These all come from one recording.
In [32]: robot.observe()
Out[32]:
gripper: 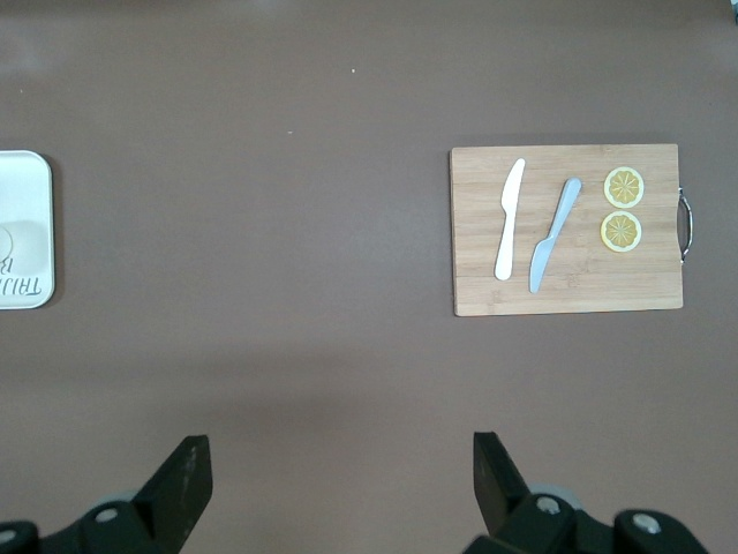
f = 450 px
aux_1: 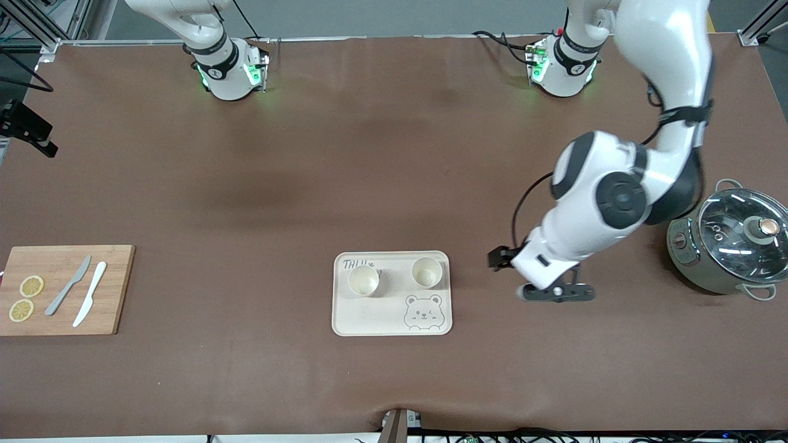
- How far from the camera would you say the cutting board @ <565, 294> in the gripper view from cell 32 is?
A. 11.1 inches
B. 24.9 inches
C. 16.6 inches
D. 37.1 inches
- B
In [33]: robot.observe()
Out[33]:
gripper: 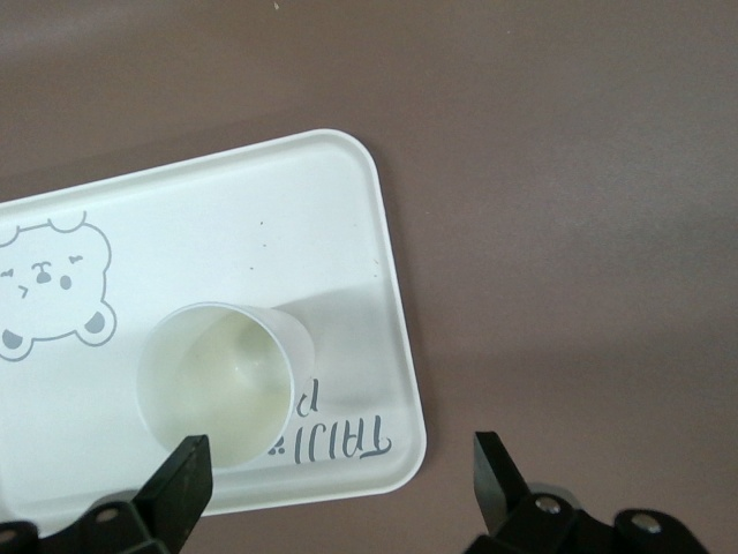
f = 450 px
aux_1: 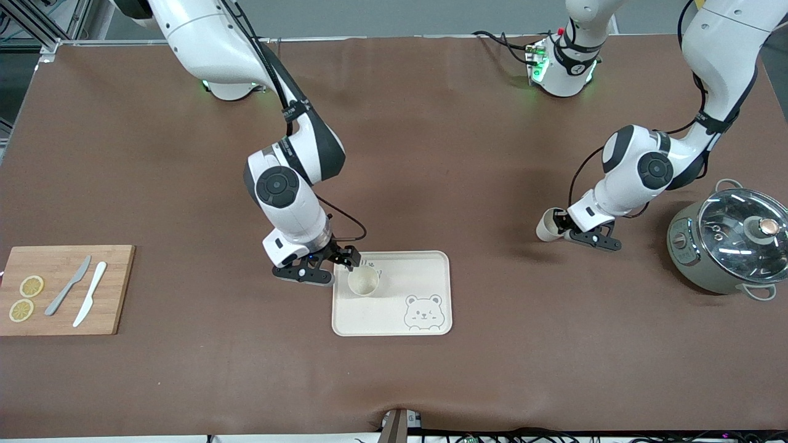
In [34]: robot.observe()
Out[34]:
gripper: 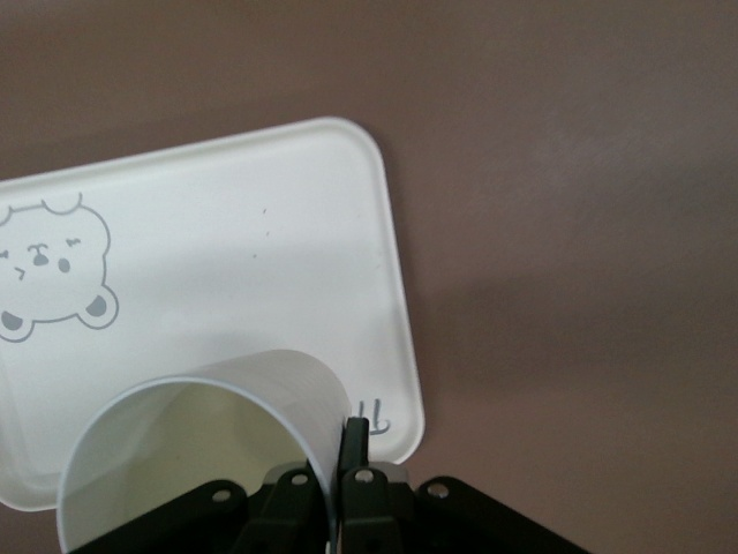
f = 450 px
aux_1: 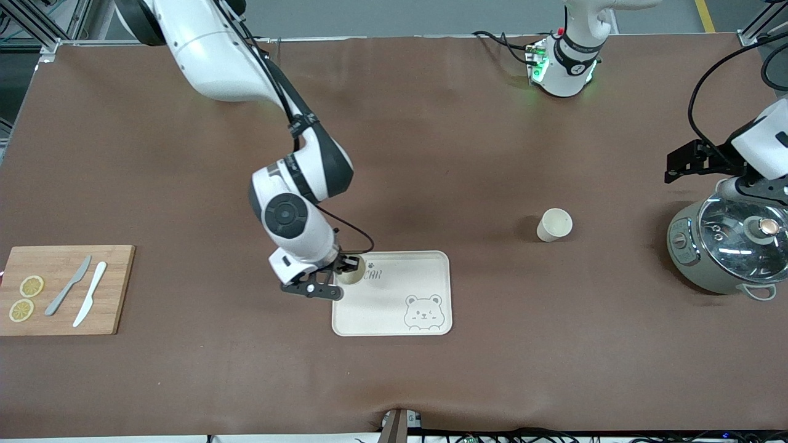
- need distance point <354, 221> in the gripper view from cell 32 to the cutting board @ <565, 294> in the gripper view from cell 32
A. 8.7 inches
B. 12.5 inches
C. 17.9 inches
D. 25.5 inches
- B
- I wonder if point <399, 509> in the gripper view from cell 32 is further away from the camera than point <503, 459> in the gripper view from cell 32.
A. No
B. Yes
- B
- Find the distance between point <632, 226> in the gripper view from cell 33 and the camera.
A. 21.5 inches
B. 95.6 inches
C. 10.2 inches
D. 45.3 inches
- C
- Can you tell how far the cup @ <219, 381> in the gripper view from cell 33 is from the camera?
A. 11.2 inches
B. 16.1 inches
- A
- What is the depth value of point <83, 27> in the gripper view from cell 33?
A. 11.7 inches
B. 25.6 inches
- A
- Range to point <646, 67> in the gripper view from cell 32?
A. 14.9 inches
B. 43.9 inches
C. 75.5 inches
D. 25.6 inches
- D
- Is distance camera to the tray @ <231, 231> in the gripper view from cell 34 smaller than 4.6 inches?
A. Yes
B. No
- B
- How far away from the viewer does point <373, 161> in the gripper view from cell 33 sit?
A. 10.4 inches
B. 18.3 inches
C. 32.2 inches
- A
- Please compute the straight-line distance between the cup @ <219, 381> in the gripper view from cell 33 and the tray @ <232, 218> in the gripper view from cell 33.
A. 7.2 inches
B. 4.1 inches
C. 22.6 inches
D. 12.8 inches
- B
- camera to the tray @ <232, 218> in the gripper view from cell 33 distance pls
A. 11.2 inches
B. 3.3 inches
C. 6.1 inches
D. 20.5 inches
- A
